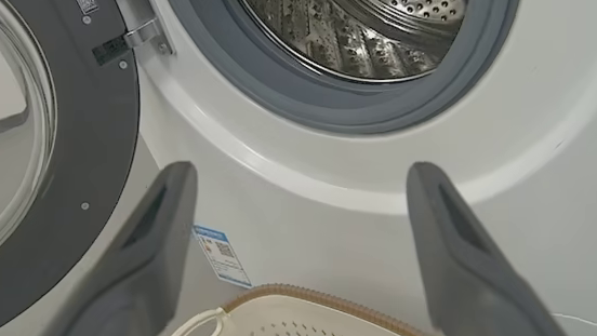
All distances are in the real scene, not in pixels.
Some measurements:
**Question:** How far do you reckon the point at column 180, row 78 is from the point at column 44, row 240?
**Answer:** Approximately 19.5 centimeters

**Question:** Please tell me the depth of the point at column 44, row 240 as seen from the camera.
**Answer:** Approximately 48.4 centimeters

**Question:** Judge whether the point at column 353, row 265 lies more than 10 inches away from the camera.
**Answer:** Yes

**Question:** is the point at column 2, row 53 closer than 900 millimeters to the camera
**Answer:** Yes

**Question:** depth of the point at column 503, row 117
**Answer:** Approximately 37.3 centimeters

